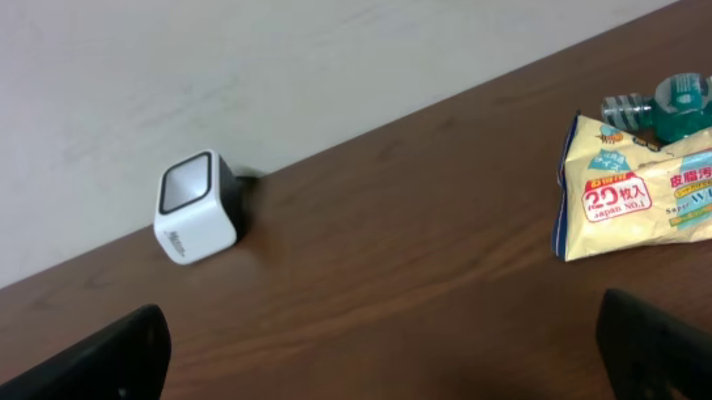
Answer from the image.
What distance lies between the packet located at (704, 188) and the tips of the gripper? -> Around 10.1 inches to the packet located at (704, 188).
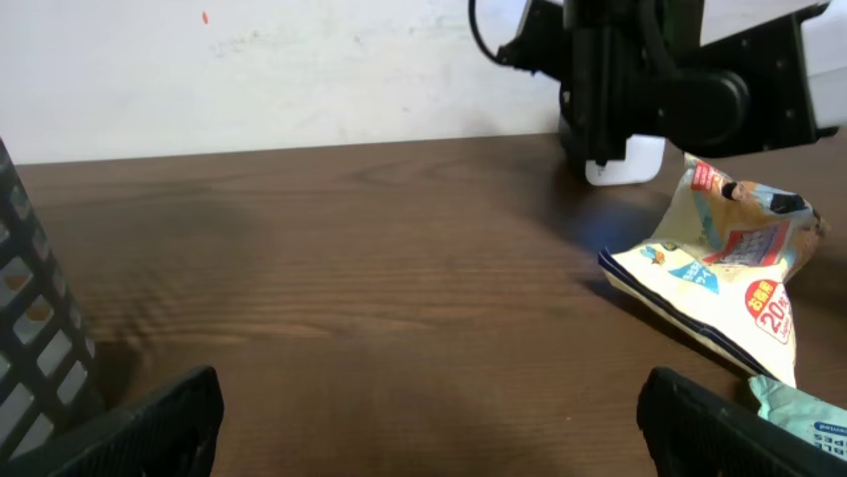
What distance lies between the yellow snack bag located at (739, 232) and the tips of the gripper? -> Around 13.5 inches to the yellow snack bag located at (739, 232).
